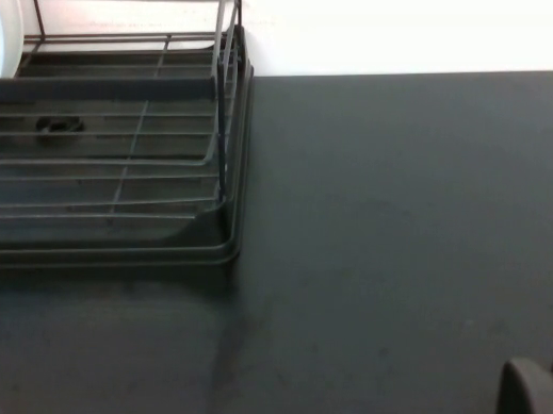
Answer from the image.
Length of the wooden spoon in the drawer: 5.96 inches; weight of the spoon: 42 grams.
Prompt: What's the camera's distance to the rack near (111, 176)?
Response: The distance between the lens and the rack near (111, 176) is 18.9 inches.

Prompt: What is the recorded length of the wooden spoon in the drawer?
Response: It is 5.96 inches.

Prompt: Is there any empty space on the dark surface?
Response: Yes, much of the dark surface is empty.

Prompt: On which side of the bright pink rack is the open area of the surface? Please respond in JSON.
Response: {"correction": "The rack is black or dark grey, not bright pink.", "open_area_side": "right"}

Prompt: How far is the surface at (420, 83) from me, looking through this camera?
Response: The camera is separated from the surface at (420, 83) by 23.8 inches.

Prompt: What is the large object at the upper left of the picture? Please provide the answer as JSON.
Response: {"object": "wire dish rack"}

